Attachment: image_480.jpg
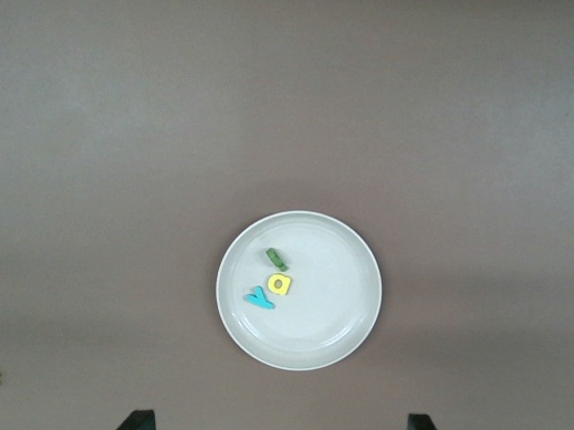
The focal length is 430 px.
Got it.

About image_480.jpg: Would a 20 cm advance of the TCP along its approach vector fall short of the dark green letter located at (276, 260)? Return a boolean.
True
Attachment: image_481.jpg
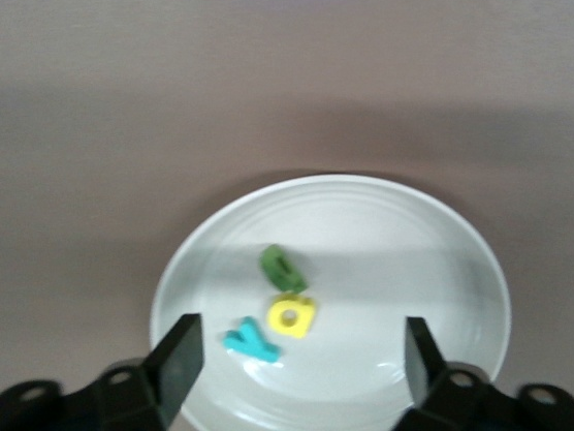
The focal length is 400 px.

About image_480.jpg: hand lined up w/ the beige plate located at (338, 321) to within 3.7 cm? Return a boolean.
False
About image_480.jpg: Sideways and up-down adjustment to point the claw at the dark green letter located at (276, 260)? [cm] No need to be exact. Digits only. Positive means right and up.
(-3, 3)
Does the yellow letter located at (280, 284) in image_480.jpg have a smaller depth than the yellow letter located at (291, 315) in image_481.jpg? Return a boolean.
False
